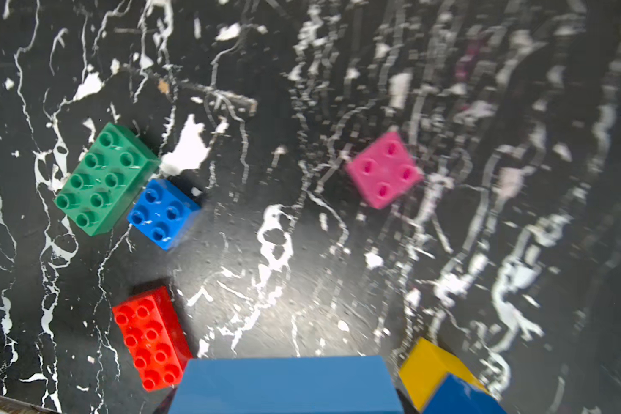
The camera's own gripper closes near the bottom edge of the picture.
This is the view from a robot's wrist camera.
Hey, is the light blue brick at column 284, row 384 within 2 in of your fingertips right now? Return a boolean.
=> True
